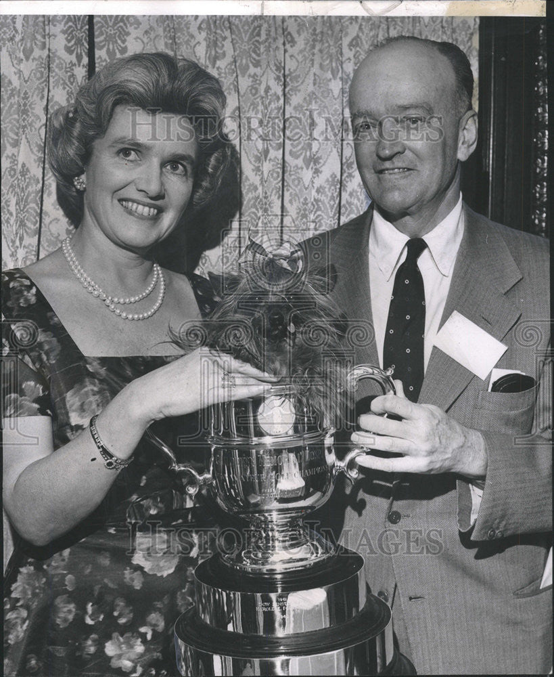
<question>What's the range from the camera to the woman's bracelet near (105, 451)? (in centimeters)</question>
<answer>Around 128 cm.</answer>
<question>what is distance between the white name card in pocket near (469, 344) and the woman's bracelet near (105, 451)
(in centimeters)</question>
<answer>Around 47 cm.</answer>
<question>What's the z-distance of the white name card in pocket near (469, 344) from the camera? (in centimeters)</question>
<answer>Around 134 cm.</answer>
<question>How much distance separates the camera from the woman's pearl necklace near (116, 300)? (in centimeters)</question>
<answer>Around 134 cm.</answer>
